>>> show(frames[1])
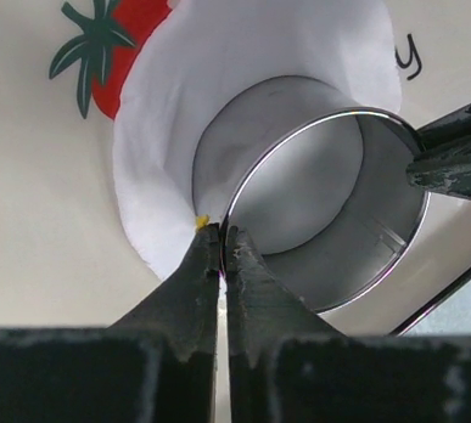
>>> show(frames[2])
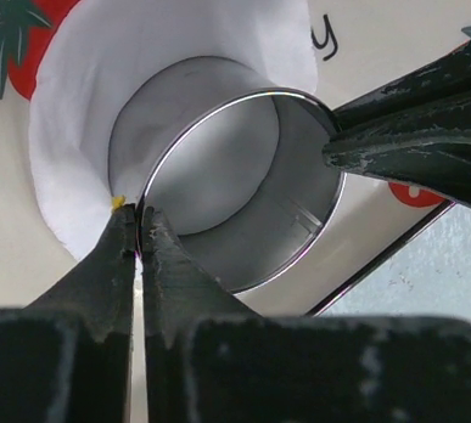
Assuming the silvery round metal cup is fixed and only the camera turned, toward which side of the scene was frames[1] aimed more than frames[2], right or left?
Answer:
left
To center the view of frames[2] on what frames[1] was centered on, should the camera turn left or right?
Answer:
left
